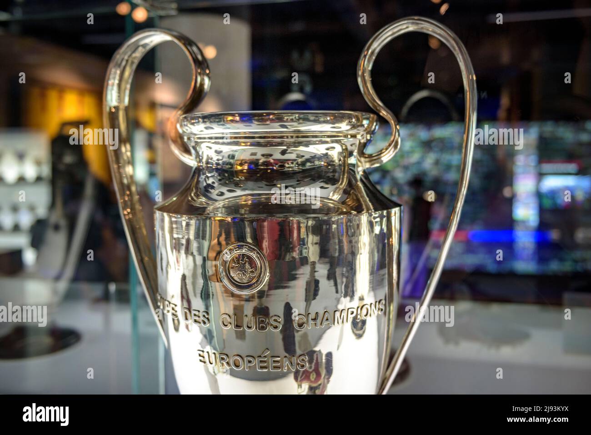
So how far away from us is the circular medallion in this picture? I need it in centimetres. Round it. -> The circular medallion sits about 98 centimetres away.
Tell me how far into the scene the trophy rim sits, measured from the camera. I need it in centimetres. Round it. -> I'd estimate 99 centimetres.
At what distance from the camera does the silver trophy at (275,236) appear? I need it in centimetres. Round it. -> Close to 97 centimetres.
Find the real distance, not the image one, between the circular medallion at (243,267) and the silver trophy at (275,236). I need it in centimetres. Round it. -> About 6 centimetres.
